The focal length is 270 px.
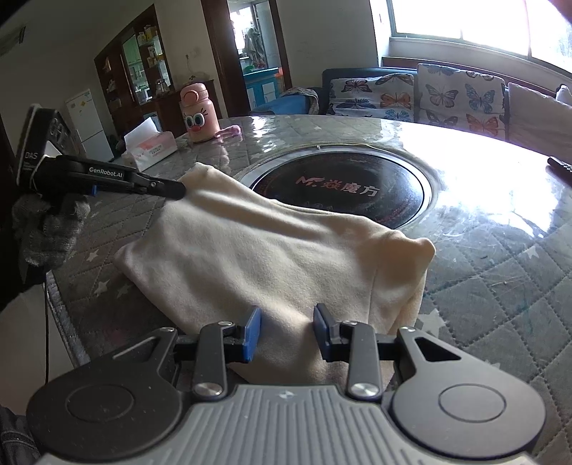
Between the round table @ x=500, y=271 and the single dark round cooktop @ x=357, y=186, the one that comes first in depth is the round table.
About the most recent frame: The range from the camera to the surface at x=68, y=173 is 16.4cm.
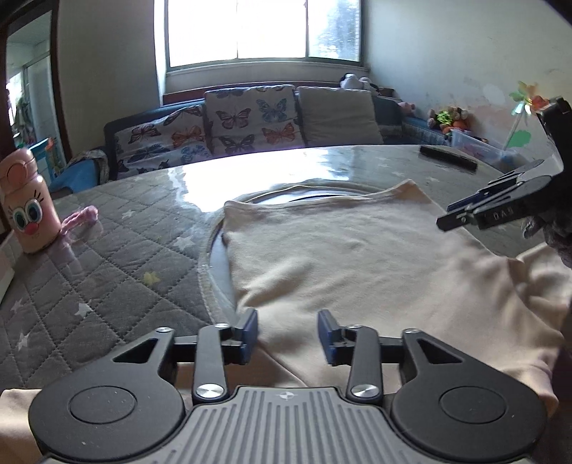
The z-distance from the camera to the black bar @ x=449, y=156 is 55.7cm.
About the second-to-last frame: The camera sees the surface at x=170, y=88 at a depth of 267.3cm.
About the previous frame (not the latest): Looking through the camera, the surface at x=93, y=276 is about 27.4cm away.
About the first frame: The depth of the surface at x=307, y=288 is 17.0cm.
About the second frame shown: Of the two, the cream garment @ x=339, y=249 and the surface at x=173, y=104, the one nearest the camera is the cream garment @ x=339, y=249.
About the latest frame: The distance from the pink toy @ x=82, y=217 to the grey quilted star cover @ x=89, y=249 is 8.0cm.
